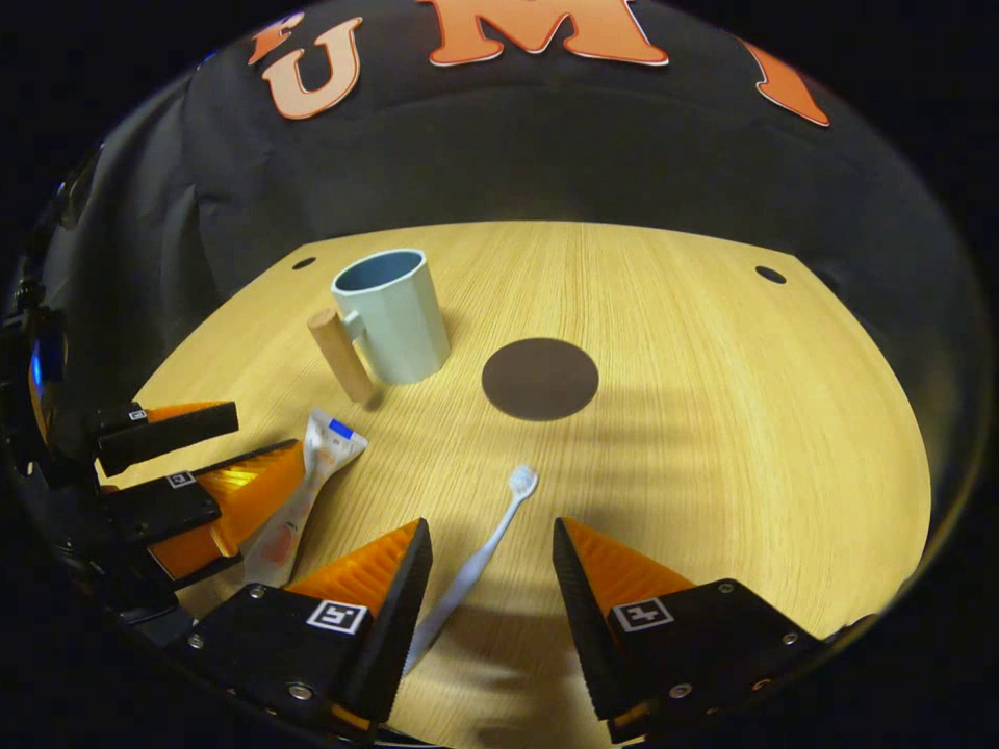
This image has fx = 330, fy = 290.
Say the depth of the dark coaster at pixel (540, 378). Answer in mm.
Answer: About 236 millimeters
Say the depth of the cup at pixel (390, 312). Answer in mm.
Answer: About 203 millimeters
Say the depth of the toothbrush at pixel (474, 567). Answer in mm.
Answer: About 144 millimeters
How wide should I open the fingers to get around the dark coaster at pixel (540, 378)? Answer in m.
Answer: About 0.085 meters
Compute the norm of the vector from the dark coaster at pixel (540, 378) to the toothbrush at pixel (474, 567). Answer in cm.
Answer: About 14.9 centimeters
